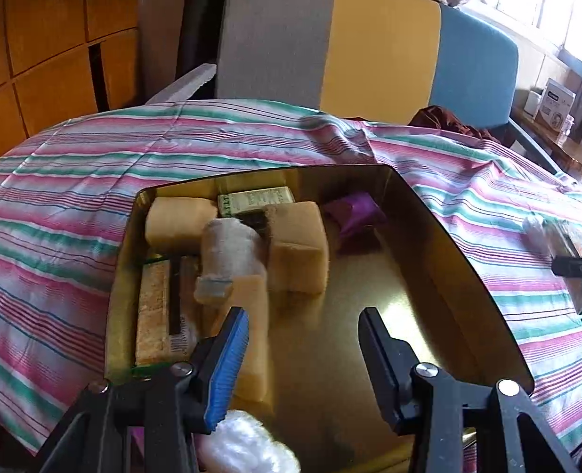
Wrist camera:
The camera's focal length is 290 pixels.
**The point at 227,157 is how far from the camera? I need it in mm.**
389 millimetres

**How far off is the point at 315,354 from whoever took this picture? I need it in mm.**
208 millimetres

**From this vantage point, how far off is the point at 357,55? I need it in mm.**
798 millimetres

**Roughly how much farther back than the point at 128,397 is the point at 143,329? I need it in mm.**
122 millimetres

